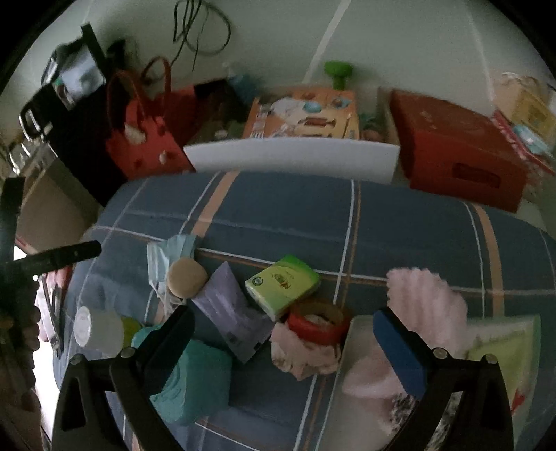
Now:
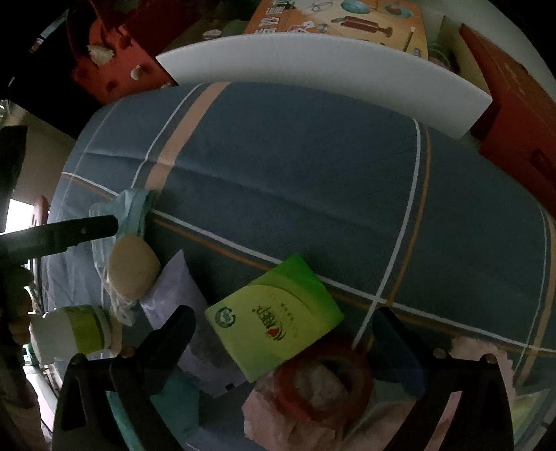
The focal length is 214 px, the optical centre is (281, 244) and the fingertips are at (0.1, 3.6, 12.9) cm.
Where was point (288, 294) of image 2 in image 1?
[289, 268]
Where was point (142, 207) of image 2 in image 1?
[192, 245]
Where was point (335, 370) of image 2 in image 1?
[325, 316]
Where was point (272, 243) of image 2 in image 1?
[277, 255]
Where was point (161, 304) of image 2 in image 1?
[212, 294]
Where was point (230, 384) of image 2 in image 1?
[257, 343]
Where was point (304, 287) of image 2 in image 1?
[297, 265]
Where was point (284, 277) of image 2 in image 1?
[285, 262]
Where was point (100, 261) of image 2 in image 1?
[154, 279]
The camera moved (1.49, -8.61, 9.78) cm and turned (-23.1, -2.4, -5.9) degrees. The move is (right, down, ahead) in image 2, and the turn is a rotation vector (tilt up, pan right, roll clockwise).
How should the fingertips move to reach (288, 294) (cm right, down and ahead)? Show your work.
In image 1: (289, 268)
Lens distortion: small
Without the rotation = (289, 268) rotated by (23.1, 2.4, 5.9) degrees = (301, 181)
Disparity in y = 181 - 294 = -113 px
Pixels from centre = 181 - 244 = -63 px
Depth = (focal length × move down - pixels from centre × move ahead) / disparity = (214 × (-8.61) - (-63) × 9.78) / (-113) = (-1842.54 - (-616.14)) / (-113) = -1226.4 / (-113) = 10.9 cm
Right of the camera = (x - centre x) × depth / focal length = (288 - 281) × 10.9 / 214 = 0.4 cm
Down from the camera = (y - centre y) × depth / focal length = (294 - 244) × 10.9 / 214 = 2.5 cm
Offset = (right, down, depth) - fingertips = (0.4, 2.5, 10.9) - (0.1, 3.6, 12.9) = (0.3, -1.1, -2.0) cm
Is that point where the fingertips would close? maybe
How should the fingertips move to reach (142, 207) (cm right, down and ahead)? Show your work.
In image 1: (192, 245)
Lens distortion: too large to triangulate
Depth ≈ 14.9 cm
Right of the camera ≈ -11.6 cm
Down from the camera ≈ -3.1 cm
Offset = (right, down, depth) - fingertips = (-11.6, -3.1, 14.9) - (0.1, 3.6, 12.9) = (-11.7, -6.7, 2.0) cm
Is that point where the fingertips would close? no
